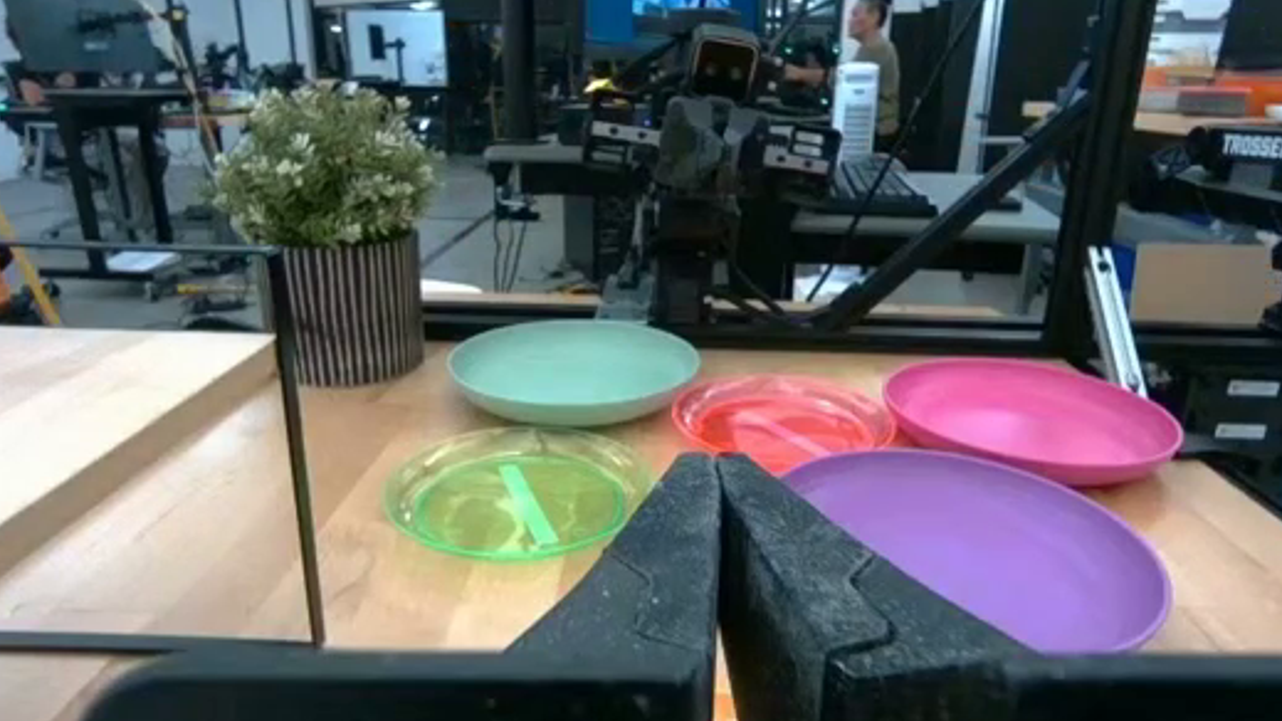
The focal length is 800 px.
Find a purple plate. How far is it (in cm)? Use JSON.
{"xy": [986, 529], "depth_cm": 44.8}
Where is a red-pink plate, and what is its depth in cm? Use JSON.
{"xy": [784, 418], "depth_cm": 61.2}
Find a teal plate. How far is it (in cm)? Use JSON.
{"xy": [564, 374], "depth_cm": 68.3}
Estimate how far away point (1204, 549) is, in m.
0.448
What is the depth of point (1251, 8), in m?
2.562
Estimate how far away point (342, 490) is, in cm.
50.1
